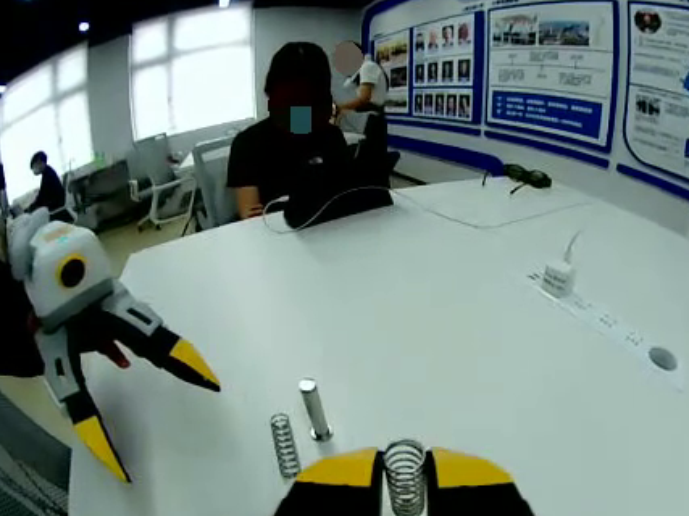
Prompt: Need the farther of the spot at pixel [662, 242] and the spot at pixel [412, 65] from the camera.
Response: The spot at pixel [412, 65]

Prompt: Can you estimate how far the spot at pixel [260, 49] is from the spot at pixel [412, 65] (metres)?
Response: 2.12 m

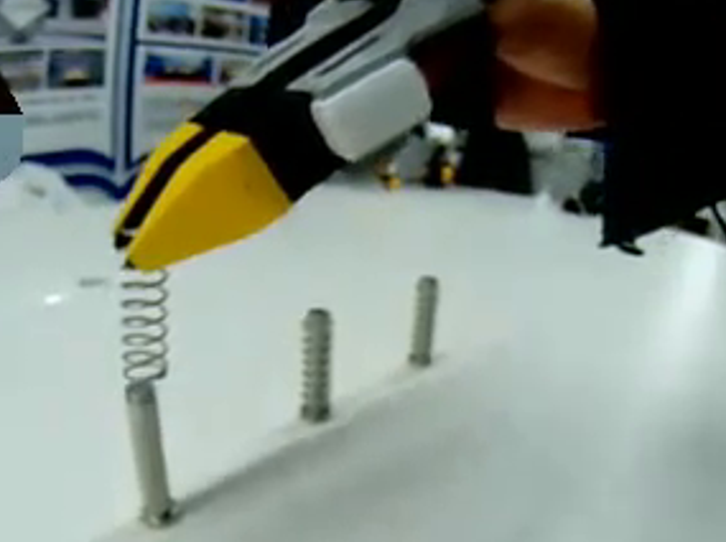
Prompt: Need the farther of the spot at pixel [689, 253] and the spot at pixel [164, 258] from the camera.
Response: The spot at pixel [689, 253]

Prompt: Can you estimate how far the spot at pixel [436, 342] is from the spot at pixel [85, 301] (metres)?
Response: 0.31 m

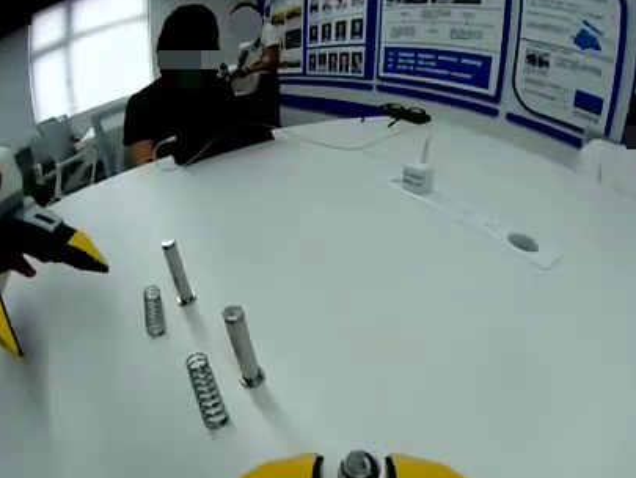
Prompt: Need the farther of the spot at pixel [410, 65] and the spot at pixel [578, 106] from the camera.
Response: The spot at pixel [410, 65]

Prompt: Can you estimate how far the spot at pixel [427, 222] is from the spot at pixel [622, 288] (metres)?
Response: 0.26 m

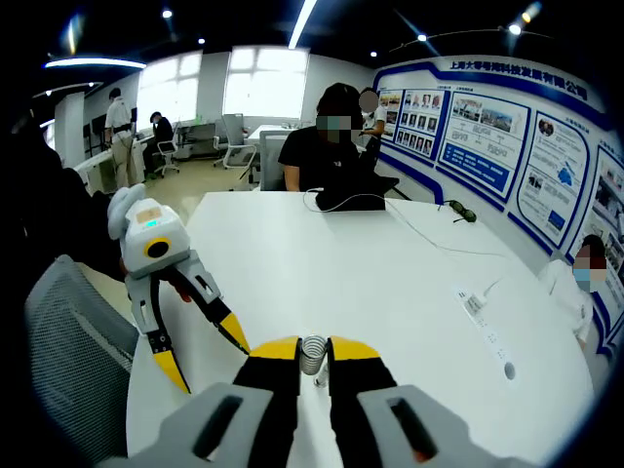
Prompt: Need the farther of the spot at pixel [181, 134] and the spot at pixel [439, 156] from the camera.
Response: The spot at pixel [181, 134]

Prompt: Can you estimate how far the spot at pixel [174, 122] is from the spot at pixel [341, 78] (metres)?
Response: 3.81 m

